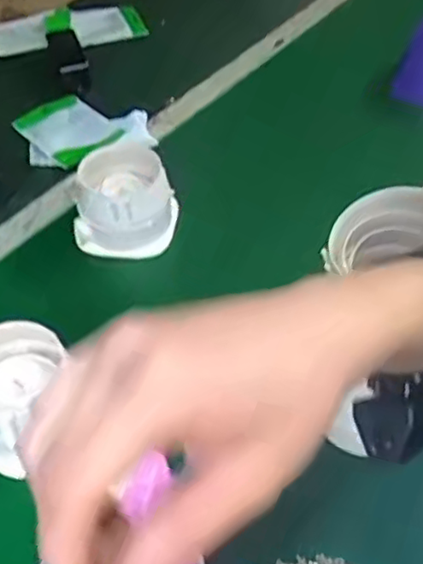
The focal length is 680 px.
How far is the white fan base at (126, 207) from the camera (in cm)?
97.2
